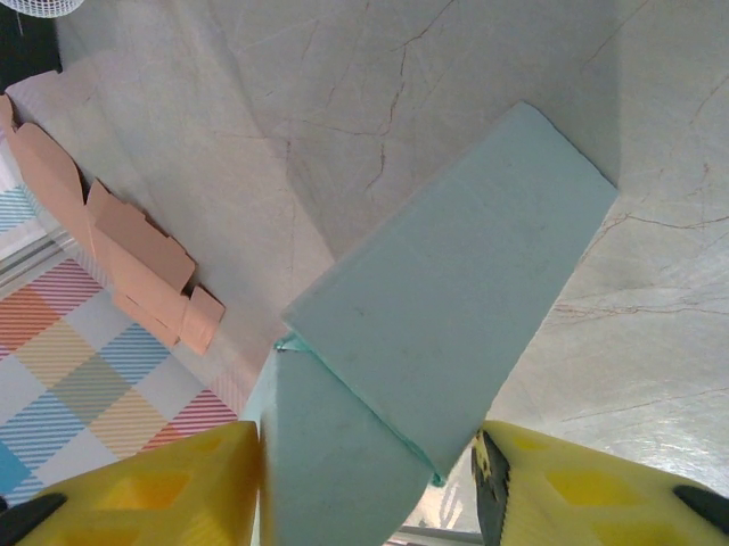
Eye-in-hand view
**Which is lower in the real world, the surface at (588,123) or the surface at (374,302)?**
surface at (588,123)

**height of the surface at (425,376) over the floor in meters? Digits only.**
0.085

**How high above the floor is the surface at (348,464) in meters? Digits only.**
0.108

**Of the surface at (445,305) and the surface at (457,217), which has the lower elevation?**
surface at (457,217)

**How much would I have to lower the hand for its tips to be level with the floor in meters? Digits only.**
0.100

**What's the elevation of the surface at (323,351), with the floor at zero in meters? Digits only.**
0.096

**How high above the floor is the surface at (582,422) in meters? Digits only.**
0.000

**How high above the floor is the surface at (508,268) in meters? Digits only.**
0.051

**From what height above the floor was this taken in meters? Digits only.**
0.129

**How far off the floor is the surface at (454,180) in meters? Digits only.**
0.042

